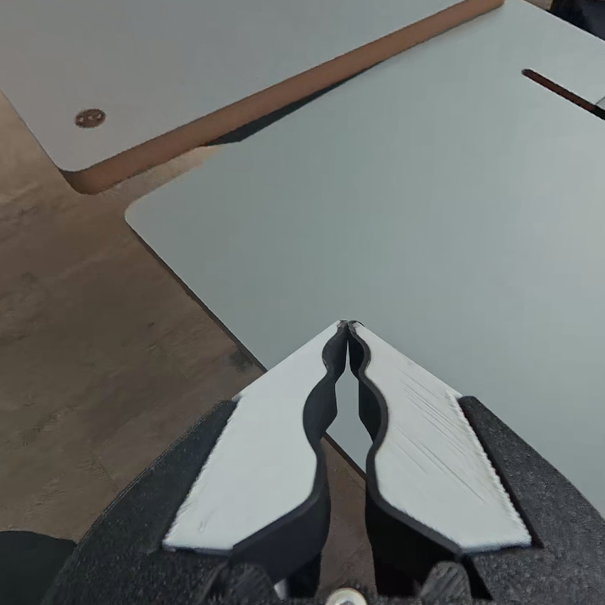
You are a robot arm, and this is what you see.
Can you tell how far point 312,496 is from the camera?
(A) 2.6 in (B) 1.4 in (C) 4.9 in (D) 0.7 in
(A)
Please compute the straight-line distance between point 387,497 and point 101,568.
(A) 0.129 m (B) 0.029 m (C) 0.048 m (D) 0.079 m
(C)
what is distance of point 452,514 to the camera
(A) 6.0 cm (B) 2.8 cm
(A)
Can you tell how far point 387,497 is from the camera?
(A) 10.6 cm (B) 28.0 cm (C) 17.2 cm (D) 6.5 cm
(D)
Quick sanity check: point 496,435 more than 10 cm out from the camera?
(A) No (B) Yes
(A)
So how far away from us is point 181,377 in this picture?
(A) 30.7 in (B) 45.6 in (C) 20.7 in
(B)
